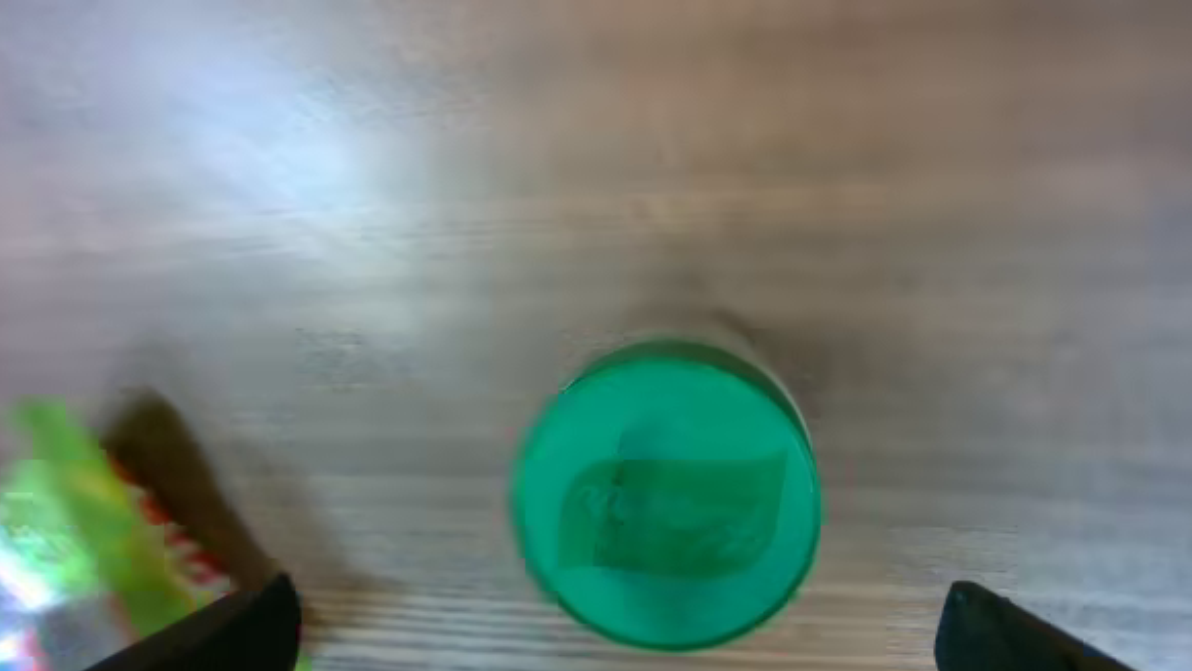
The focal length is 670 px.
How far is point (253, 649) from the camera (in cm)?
8.4
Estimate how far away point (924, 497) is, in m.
0.211
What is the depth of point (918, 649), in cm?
22.1
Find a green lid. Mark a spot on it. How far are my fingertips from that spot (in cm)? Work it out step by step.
Where the fingertips would meet: at (615, 612), depth ≈ 9.5 cm
Green lid: at (667, 483), depth ≈ 13.4 cm
Ahead = object depth - fingertip depth = 13.4 - 9.5 = 3.9 cm
Right of the fingertips ≈ 1.0 cm
Down from the fingertips ≈ -1.2 cm
Total distance = sqrt(ahead^2 + right^2 + down^2) = sqrt(3.9^2 + 1.0^2 + (-1.2)^2) = 4.2 cm
